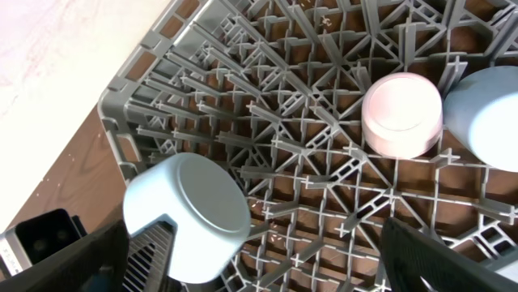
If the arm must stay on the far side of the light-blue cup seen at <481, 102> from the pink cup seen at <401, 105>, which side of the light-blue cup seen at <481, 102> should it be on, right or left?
right
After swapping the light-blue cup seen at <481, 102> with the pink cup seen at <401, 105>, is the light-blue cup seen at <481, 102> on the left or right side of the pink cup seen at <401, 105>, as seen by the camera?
left
